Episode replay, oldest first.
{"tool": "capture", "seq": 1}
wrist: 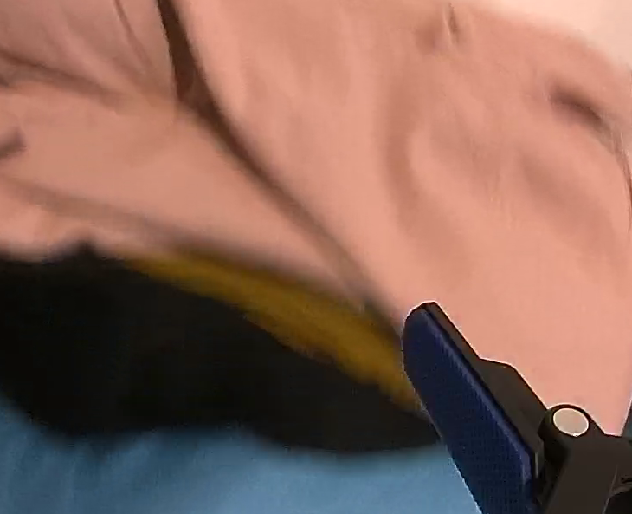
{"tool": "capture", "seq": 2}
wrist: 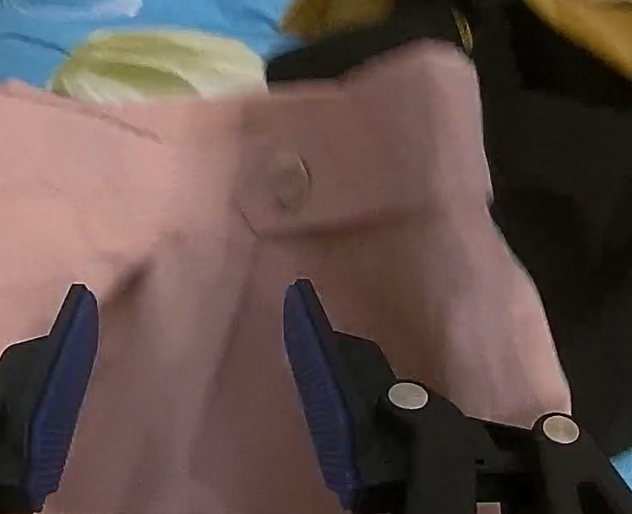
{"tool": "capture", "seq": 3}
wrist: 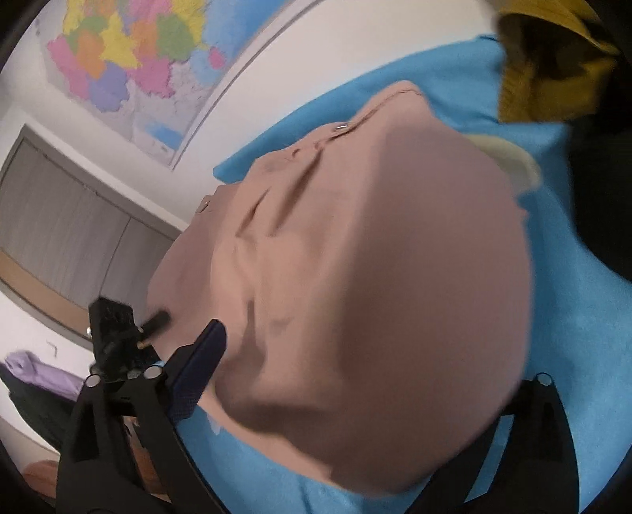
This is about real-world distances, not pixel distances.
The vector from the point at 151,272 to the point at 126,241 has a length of 0.234 m.
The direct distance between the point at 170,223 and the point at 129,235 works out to 0.267 m.
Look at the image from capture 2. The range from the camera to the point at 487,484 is 0.072 m.
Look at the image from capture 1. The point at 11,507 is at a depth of 0.209 m.
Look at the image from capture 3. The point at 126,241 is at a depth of 1.049 m.
